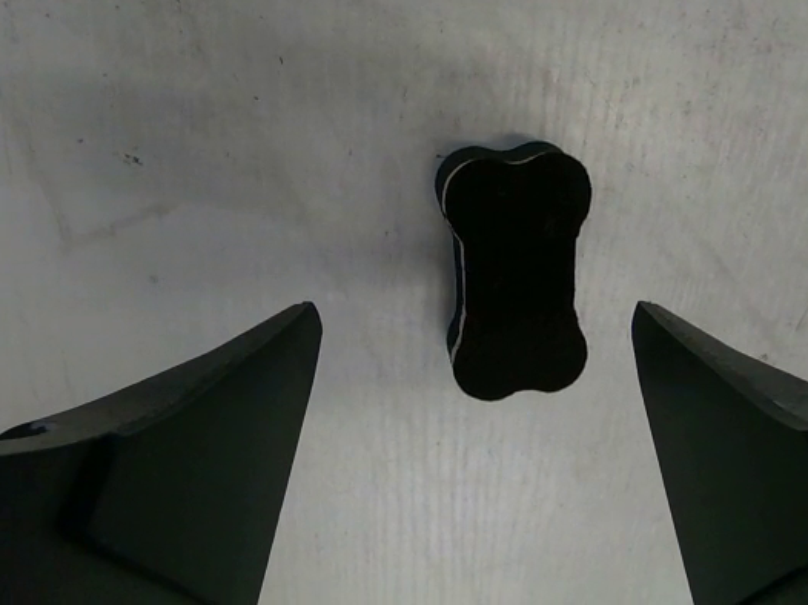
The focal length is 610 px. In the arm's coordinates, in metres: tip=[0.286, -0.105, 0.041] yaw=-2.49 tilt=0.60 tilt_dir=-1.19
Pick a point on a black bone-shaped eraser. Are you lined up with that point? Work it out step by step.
Black bone-shaped eraser: at (512, 271)
Where the gripper would land if lowered vertically: (466, 295)
Offset right in the picture ≈ 0.012 m
Offset up in the picture ≈ 0.006 m
Picture right, in the arm's axes = (cos(yaw), sin(yaw)) = (cos(-2.49), sin(-2.49)) = (-0.795, -0.606)
Picture up, in the arm's axes = (-sin(yaw), cos(yaw)) = (0.606, -0.795)
Move = offset right × picture right + offset up × picture up = 0.012 × (-0.795, -0.606) + 0.006 × (0.606, -0.795) = (-0.006, -0.012) m
Target = tip + move = (0.286, -0.105) + (-0.006, -0.012) = (0.280, -0.117) m
Distance to move = √((-0.006)² + (-0.012)²) = 0.013 m
Lined up (within 0.02 m)? 0.013 < 0.02, so yes
